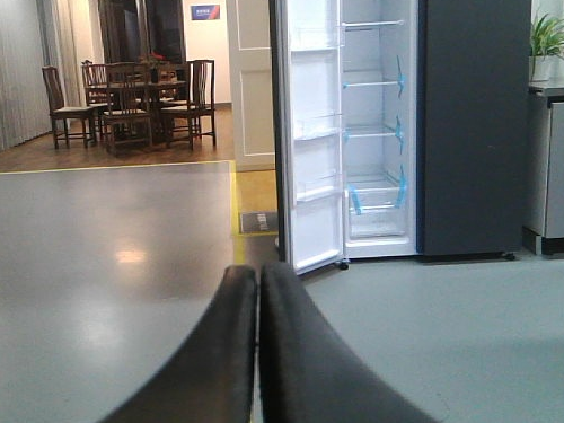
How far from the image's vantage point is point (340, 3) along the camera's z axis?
2.353m

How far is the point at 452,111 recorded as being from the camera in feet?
8.456

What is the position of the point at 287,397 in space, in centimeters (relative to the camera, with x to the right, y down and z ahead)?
(0.1, 2.4, 7.6)

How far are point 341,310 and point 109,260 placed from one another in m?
1.346

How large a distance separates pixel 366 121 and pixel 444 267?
90.5 centimetres

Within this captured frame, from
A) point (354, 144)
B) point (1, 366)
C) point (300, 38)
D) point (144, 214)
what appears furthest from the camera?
point (144, 214)

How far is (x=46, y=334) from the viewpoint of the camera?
221.7cm

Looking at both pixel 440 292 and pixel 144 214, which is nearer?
pixel 440 292

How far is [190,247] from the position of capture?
3123 millimetres

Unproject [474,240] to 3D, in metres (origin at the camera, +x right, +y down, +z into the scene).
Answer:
(0.924, 0.137, 2.768)

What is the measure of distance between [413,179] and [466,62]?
0.592 meters

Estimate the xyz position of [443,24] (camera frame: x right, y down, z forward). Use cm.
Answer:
(71.8, -83.3, 246.3)

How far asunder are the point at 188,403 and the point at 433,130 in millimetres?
2654

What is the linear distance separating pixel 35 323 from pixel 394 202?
5.636 ft

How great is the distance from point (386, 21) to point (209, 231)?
1.571 meters

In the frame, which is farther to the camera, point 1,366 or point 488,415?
point 1,366

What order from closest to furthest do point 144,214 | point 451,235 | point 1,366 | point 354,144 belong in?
point 1,366
point 451,235
point 354,144
point 144,214

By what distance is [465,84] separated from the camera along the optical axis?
8.352ft

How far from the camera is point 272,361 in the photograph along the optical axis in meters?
0.096

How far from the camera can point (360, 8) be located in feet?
9.673

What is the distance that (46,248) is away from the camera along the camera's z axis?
3.219 m

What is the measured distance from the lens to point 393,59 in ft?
9.276
